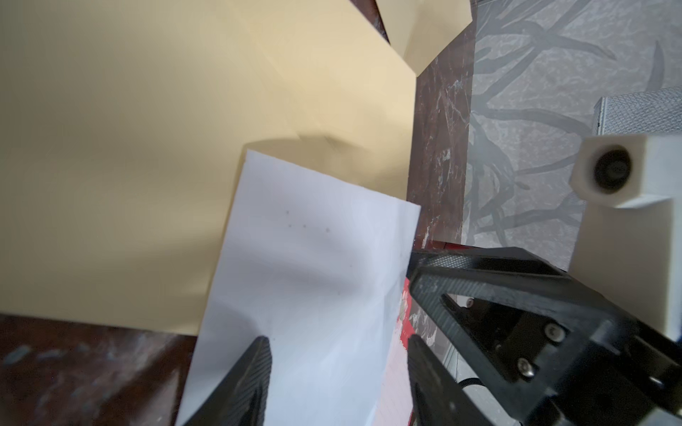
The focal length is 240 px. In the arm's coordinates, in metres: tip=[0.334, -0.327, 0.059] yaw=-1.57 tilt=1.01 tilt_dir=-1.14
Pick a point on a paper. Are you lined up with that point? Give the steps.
Paper: at (311, 271)
Where the gripper would land if it went straight down: (285, 321)
Offset right in the picture ≈ 0.011 m
Offset up in the picture ≈ 0.021 m
Picture right, in the arm's axes = (cos(yaw), sin(yaw)) = (cos(-1.57), sin(-1.57)) = (0.001, -1.000)
Picture up, in the arm's axes = (-sin(yaw), cos(yaw)) = (1.000, 0.001)
Move = offset right * picture right + offset up * picture up = 0.011 * (0.001, -1.000) + 0.021 * (1.000, 0.001) = (0.021, -0.011) m
Goal = tip + move = (0.334, -0.327) + (0.021, -0.011) = (0.355, -0.338) m
Length of the move = sqrt(0.021^2 + (-0.011)^2) = 0.024 m
Lined up (within 0.02 m)? 0.024 >= 0.02, so no
